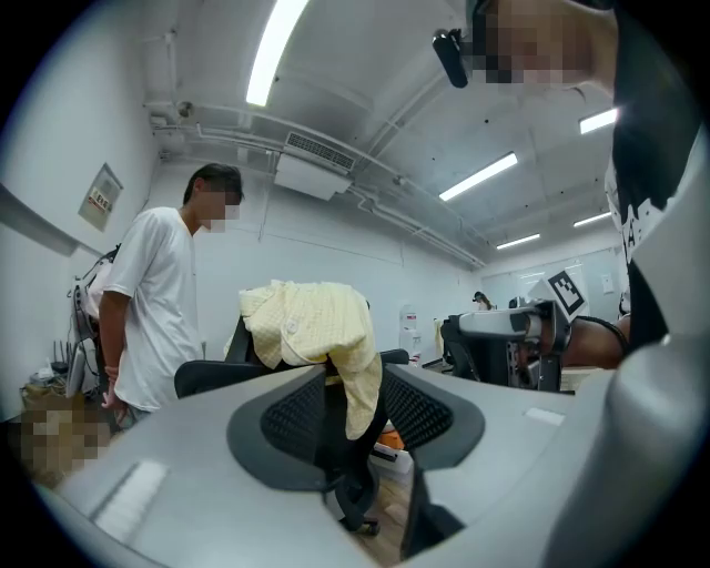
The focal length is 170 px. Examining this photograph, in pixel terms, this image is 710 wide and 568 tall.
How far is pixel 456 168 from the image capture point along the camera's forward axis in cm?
240.0

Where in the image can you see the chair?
(212, 376)

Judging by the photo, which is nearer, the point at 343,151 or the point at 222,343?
the point at 222,343

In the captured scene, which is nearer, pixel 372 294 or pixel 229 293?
pixel 229 293

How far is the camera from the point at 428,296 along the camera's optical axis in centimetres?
367.5

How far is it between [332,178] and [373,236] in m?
1.37

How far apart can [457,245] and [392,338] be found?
277.9cm

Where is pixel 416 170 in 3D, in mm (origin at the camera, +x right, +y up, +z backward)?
(1116, 2029, -2590)

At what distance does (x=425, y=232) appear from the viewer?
10.832ft

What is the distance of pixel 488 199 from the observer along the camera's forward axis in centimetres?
306.7

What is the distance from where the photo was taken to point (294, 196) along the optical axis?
2.41 m

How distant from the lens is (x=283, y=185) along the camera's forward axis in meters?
2.15

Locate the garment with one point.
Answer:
(316, 327)

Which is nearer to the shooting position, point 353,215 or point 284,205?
point 284,205

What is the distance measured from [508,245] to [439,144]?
336.3 cm

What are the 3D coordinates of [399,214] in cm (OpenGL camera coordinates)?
(76.2, 114.6, -265.9)

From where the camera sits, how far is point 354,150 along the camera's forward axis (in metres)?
1.73

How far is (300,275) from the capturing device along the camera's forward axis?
2.29 meters

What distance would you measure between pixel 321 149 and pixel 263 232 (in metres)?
1.32
